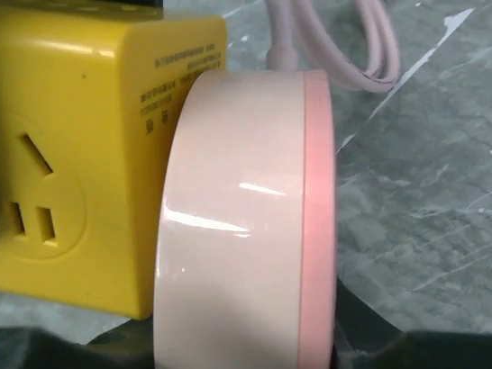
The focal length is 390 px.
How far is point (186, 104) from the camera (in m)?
0.078
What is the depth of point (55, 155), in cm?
6.6
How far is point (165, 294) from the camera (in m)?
0.067
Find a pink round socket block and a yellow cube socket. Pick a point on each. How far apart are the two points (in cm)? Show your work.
Pink round socket block: at (248, 238), depth ~ 6.8 cm
Yellow cube socket: at (80, 69), depth ~ 5.9 cm
Difference across the image ~ 3.6 cm
Depth difference = 6.8 - 5.9 = 0.9 cm
Straight-line distance = sqrt(difference across the image**2 + depth difference**2) = sqrt(3.6**2 + 0.9**2) = 3.7 cm
